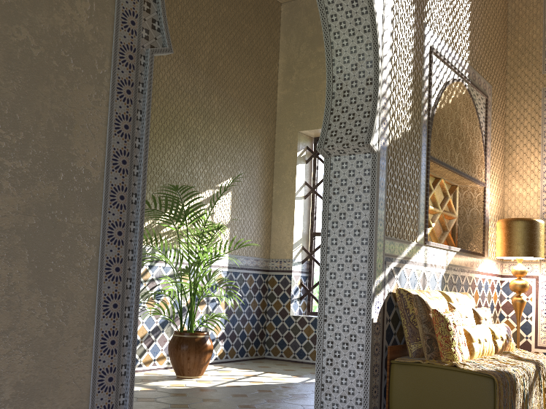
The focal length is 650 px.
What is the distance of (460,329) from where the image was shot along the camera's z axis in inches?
288

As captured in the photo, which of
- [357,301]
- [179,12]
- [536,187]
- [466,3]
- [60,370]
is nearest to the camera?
[60,370]

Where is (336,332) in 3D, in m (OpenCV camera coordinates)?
(0.73, 1.46, 7.29)

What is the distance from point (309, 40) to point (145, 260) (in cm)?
634

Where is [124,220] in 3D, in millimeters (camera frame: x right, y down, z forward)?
(-979, 108, 4303)

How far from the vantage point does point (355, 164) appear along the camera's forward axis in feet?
24.4

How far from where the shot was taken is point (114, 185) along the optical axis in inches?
167

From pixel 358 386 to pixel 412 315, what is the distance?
109 centimetres

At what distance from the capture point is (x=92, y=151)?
4.13 m

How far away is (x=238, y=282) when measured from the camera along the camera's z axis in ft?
43.5

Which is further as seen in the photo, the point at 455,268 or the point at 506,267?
the point at 506,267

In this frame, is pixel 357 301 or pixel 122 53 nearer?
pixel 122 53

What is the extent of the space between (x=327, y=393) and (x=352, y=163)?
265cm

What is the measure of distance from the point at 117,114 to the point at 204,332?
717 cm

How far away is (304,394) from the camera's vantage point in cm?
930

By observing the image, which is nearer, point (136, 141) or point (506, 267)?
point (136, 141)

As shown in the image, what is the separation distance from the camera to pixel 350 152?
7454mm

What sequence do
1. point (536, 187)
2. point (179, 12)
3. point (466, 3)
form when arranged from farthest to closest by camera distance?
1. point (179, 12)
2. point (536, 187)
3. point (466, 3)

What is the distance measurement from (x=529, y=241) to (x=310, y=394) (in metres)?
4.16

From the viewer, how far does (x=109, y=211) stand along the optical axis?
4211 mm

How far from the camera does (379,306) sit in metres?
7.28

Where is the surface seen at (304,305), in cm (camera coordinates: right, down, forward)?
(70, 224, 1413)

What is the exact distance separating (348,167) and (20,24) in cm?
441
